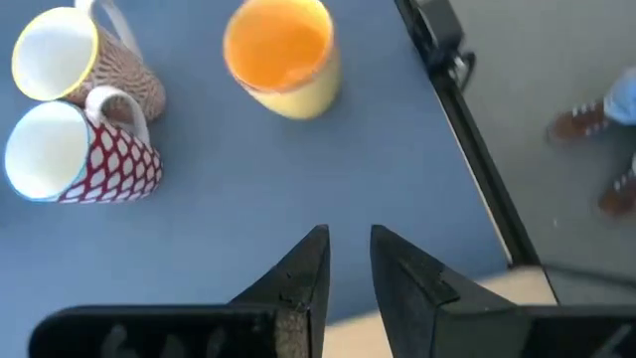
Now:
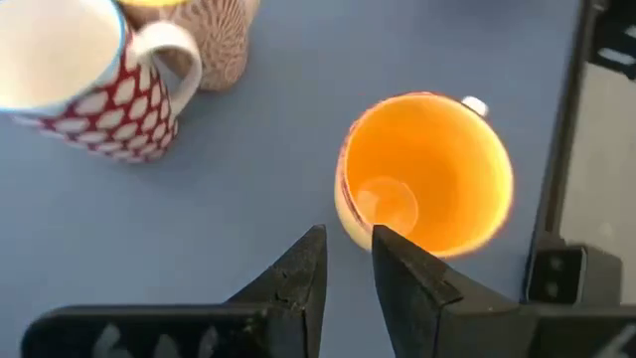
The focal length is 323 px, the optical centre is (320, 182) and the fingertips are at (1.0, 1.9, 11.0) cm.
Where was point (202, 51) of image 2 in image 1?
[127, 92]
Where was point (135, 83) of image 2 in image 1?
[101, 148]
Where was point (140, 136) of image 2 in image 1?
[127, 179]
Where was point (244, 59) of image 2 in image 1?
[157, 79]
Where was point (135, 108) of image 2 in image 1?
[110, 164]
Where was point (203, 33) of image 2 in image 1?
[117, 80]
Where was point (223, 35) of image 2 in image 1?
[130, 73]
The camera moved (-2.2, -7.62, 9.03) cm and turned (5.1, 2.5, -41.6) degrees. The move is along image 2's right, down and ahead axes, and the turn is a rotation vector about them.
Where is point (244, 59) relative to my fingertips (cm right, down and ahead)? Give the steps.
Match in image 1: (157, 79)
Lens distortion: small
Without the rotation = (157, 79) rotated by (-5.1, -2.5, 41.6) degrees = (245, 22)
Disparity in y = 22 - 59 = -37 px
Pixels from centre = 22 - 182 = -160 px
Depth = (focal length * move down - pixels from centre * move ahead) / disparity = (323 * (-7.62) - (-160) * 9.03) / (-37) = (-2461.26 - (-1444.8)) / (-37) = -1016.46 / (-37) = 27.5 cm
Right of the camera = (x - centre x) * depth / focal length = (244 - 320) * 27.5 / 323 = -6.5 cm
Down from the camera = (y - centre y) * depth / focal length = (59 - 182) * 27.5 / 323 = -10.5 cm
From the fingertips = (right, down, depth) - fingertips = (-6.5, -10.5, 27.5) - (1.0, 1.9, 11.0) = (-7.5, -12.4, 16.5) cm
Between the fingers? no
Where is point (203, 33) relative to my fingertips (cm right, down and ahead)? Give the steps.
Match in image 1: (117, 80)
Lens distortion: small, but the point shifts too little to triangulate reliably
Depth by eye: about 20.1 cm
Right of the camera = (x - centre x) * depth / focal length = (203 - 320) * 20.1 / 323 = -7.3 cm
Down from the camera = (y - centre y) * depth / focal length = (33 - 182) * 20.1 / 323 = -9.3 cm
From the fingertips = (right, down, depth) - fingertips = (-7.3, -9.3, 20.1) - (1.0, 1.9, 11.0) = (-8.3, -11.2, 9.1) cm
Between the fingers? no
